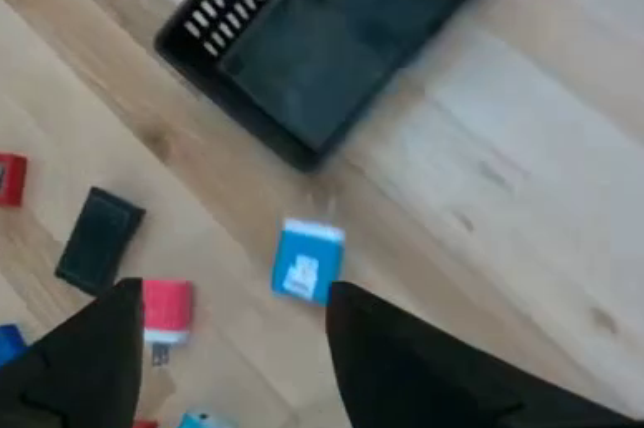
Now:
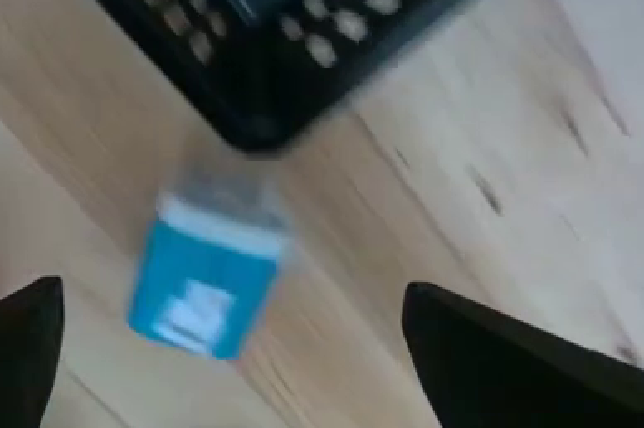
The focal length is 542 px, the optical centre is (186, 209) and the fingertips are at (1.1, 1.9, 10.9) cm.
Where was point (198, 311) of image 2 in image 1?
[303, 271]
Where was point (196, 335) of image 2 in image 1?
[304, 285]
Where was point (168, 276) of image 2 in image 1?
[289, 256]
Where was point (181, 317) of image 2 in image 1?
[296, 276]
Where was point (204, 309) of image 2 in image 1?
[306, 270]
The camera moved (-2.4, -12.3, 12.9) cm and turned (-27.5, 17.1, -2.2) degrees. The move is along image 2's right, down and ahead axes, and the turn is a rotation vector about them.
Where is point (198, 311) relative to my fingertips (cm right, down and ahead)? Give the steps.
Match in image 1: (303, 271)
Lens distortion: small
With the camera's turn undone = (303, 271) rotated by (27.5, -17.1, 2.2) degrees = (141, 2)
Parallax in y = 2 - 311 = -309 px
Pixels from centre = 2 - 209 = -207 px
Depth = (focal length * move down - pixels from centre * move ahead) / parallax = (542 * (-12.3) - (-207) * 12.9) / (-309) = (-6666.6 - (-2670.3)) / (-309) = -3996.3 / (-309) = 12.9 cm
Right of the camera = (x - centre x) * depth / focal length = (198 - 186) * 12.9 / 542 = 0.3 cm
Down from the camera = (y - centre y) * depth / focal length = (311 - 209) * 12.9 / 542 = 2.4 cm
From the fingertips = (right, down, depth) - fingertips = (0.3, 2.4, 12.9) - (1.1, 1.9, 10.9) = (-0.8, 0.5, 2.0) cm
Between the fingers? no
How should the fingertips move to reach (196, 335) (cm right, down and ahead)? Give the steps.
Match in image 1: (304, 285)
Lens distortion: small
With the camera's turn undone = (304, 285) rotated by (27.5, -17.1, 2.2) degrees = (141, 17)
Parallax in y = 17 - 335 = -318 px
Pixels from centre = 17 - 209 = -192 px
Depth = (focal length * move down - pixels from centre * move ahead) / parallax = (542 * (-12.3) - (-192) * 12.9) / (-318) = (-6666.6 - (-2476.8)) / (-318) = -4189.8 / (-318) = 13.2 cm
Right of the camera = (x - centre x) * depth / focal length = (196 - 186) * 13.2 / 542 = 0.2 cm
Down from the camera = (y - centre y) * depth / focal length = (335 - 209) * 13.2 / 542 = 3.1 cm
From the fingertips = (right, down, depth) - fingertips = (0.2, 3.1, 13.2) - (1.1, 1.9, 10.9) = (-0.9, 1.2, 2.3) cm
Between the fingers? no
